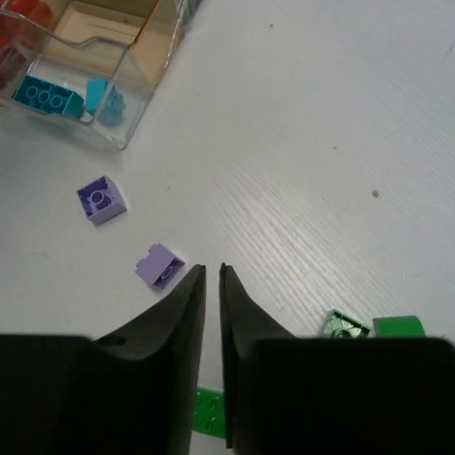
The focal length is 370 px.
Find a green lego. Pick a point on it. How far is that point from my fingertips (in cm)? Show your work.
Where the fingertips would meet: at (212, 274), depth ≈ 14.9 cm
Green lego: at (208, 422), depth ≈ 28.9 cm
Ahead = object depth − fingertip depth = 28.9 − 14.9 = 14.0 cm
Right of the fingertips ≈ -1.0 cm
Down from the fingertips ≈ 13.2 cm
Distance = √(ahead² + right² + down²) = √(14.0² + (-1.0)² + 13.2²) = 19.3 cm
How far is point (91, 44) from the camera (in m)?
0.340
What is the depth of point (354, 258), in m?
0.312
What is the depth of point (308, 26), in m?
0.376
